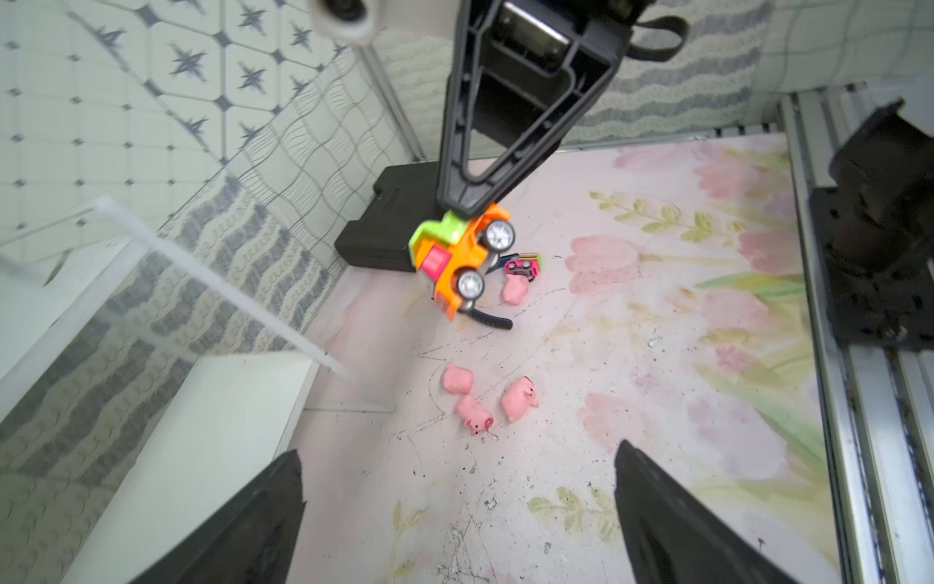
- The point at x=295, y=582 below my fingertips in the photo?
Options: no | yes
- yes
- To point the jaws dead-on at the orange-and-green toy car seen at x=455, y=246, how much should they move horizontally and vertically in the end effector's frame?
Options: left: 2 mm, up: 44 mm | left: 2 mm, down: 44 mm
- left: 2 mm, up: 44 mm
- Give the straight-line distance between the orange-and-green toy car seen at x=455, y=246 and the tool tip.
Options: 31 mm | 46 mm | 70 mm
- 70 mm
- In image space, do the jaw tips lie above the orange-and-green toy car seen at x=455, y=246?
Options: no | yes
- no
